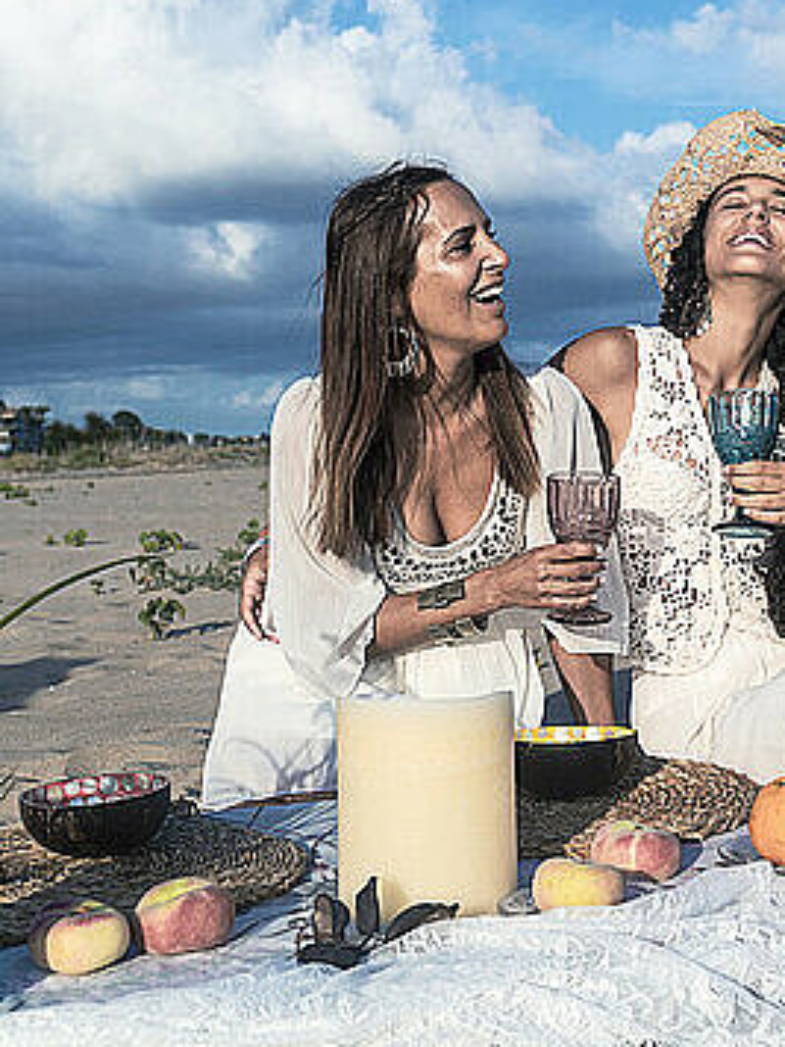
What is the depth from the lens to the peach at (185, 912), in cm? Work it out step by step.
Opposite edges: (134, 917), (235, 917)
True span parallel to the image plane ≈ 13.2 cm
Span in the image = 235 − 134 = 101 px
Focal length ≈ 1730 px
Depth = focal length × true span / span in the image = 1730 × 13.2 / 101 = 226.1 cm
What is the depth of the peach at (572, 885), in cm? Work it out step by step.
Opposite edges: (531, 887), (624, 879)
True span parallel to the image plane ≈ 12.8 cm
Span in the image = √((624 − 531)² + (887 − 879)²) = 93 px
Depth = focal length × true span / span in the image = 1730 × 12.8 / 93 = 238.1 cm
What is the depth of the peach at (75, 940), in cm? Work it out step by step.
Opposite edges: (30, 940), (132, 940)
True span parallel to the image plane ≈ 12.9 cm
Span in the image = 132 − 30 = 102 px
Depth = focal length × true span / span in the image = 1730 × 12.9 / 102 = 218.8 cm
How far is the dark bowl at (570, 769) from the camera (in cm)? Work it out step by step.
Opposite edges: (515, 765), (639, 761)
True span parallel to the image plane ≈ 19.8 cm
Span in the image = √((639 − 515)² + (765 − 761)²) = 124 px
Depth = focal length × true span / span in the image = 1730 × 19.8 / 124 = 276.2 cm
